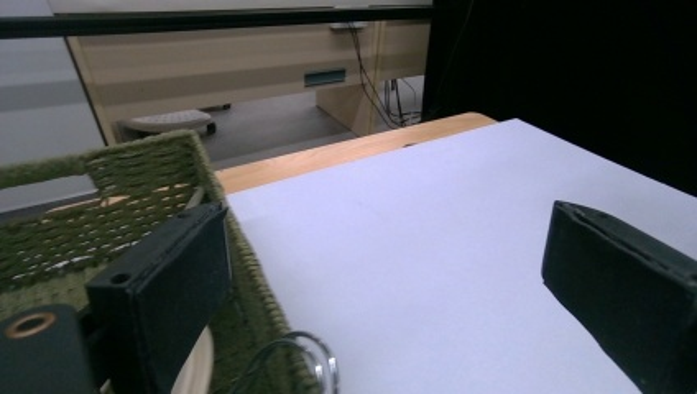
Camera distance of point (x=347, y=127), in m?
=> approximately 2.017 m
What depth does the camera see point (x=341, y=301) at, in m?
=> approximately 0.332 m
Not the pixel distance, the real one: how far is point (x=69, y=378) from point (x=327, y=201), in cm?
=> approximately 41.2 cm
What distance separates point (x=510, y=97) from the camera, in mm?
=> approximately 1254 mm
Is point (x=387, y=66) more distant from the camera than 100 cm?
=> yes
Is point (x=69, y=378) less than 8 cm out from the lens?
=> yes
